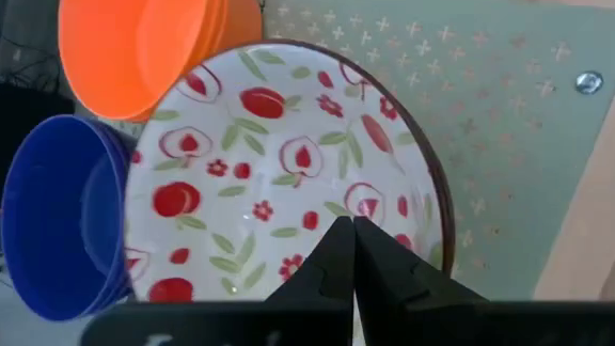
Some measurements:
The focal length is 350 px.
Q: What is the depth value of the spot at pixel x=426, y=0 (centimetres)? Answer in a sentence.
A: From the lens, the spot at pixel x=426, y=0 is about 16.7 centimetres away.
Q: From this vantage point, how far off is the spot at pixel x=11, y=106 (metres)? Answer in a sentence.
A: The spot at pixel x=11, y=106 appears at a camera distance of 1.995 metres.
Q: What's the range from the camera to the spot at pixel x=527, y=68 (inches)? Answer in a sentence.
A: The distance from the camera to the spot at pixel x=527, y=68 is 5.7 inches.
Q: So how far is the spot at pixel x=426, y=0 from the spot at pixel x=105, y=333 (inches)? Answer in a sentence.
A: distance from the spot at pixel x=426, y=0 to the spot at pixel x=105, y=333 is roughly 7.2 inches
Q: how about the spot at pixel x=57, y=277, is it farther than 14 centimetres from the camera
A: Yep
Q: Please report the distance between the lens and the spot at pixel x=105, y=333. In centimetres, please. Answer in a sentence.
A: The estimated depth of the spot at pixel x=105, y=333 from the camera is 3.5 centimetres.
